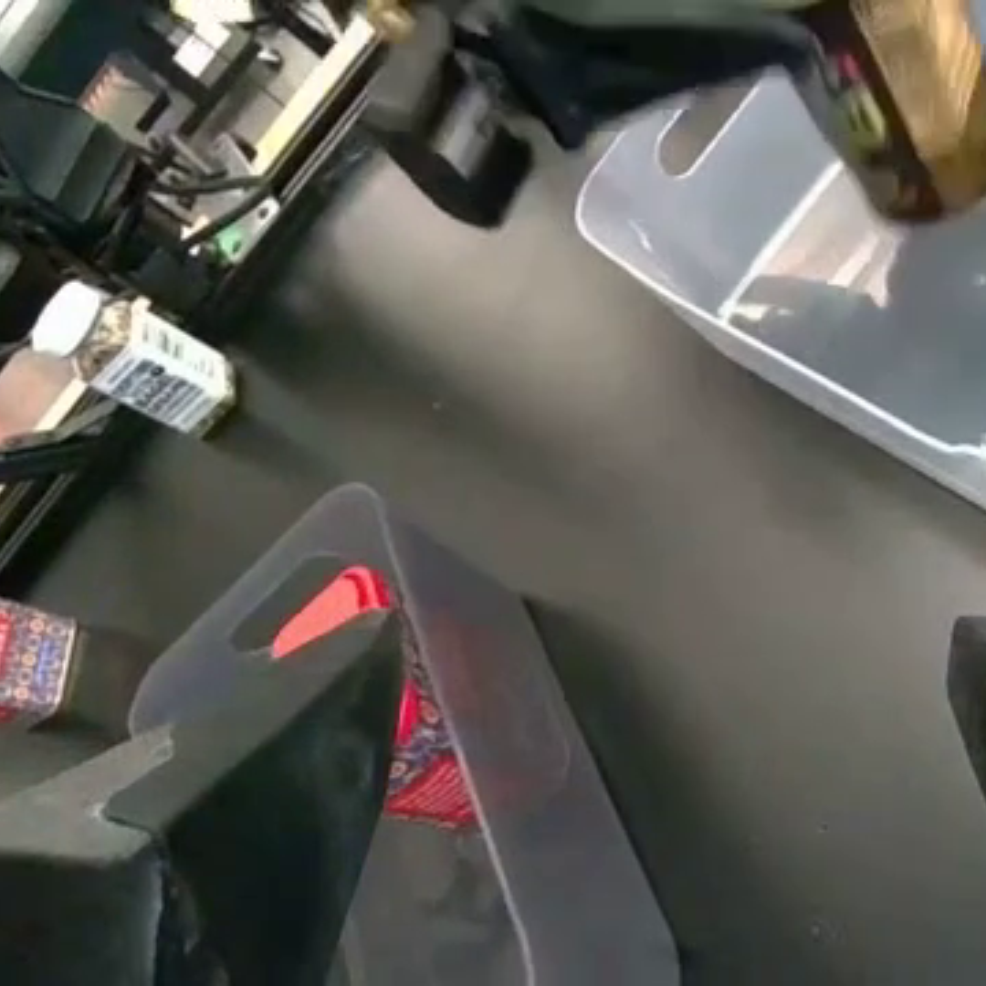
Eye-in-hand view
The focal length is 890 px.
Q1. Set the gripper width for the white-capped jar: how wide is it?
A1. 6 cm

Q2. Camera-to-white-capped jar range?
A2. 52 cm

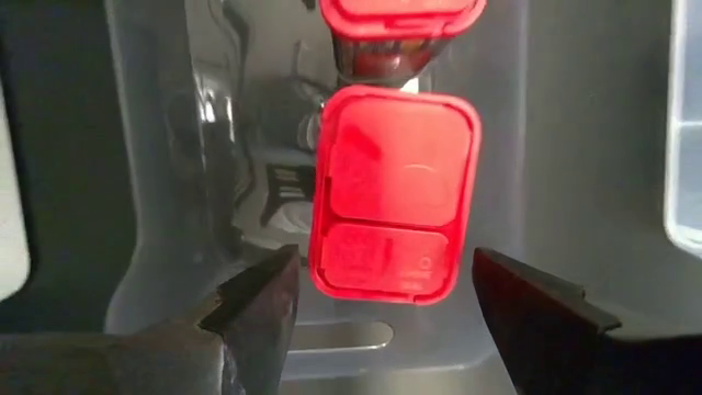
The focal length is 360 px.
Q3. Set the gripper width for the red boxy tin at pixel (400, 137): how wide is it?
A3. 5 cm

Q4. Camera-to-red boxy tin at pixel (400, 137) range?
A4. 10 cm

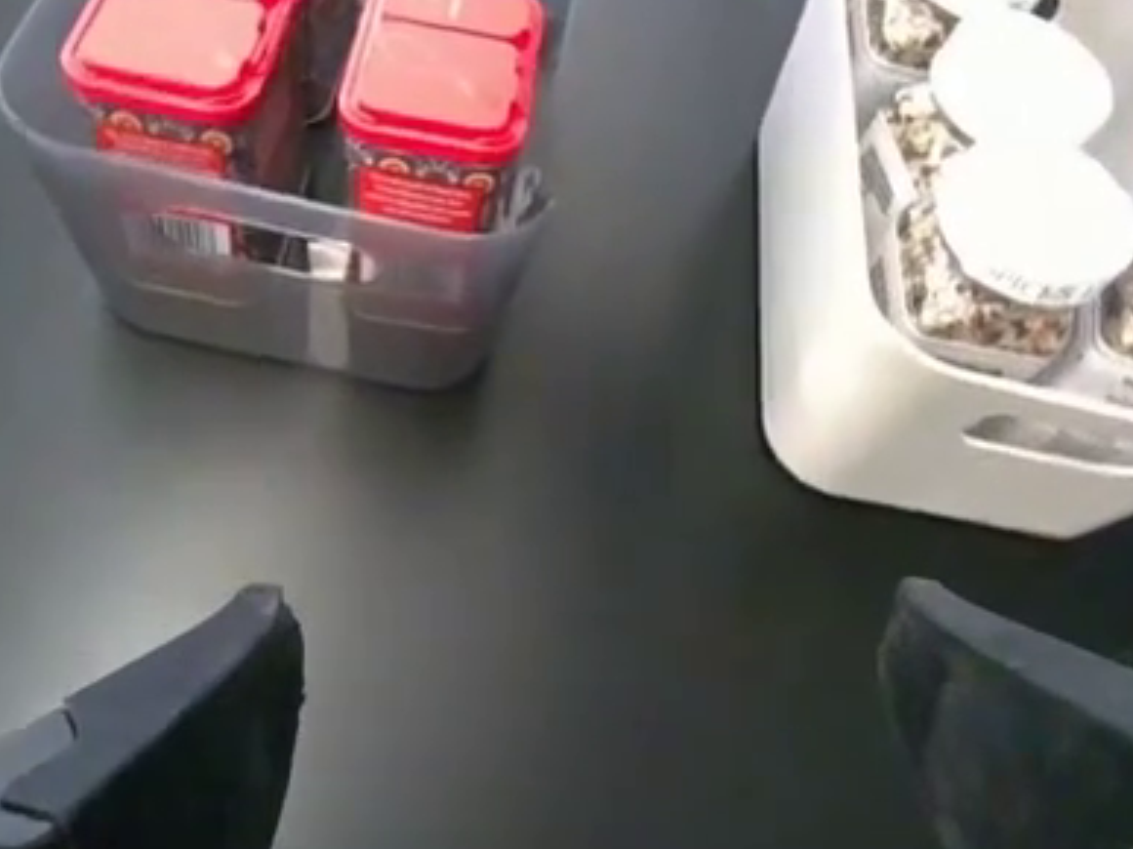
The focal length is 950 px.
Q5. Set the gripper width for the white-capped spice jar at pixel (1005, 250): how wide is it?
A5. 5 cm

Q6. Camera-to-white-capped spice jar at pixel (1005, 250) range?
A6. 22 cm

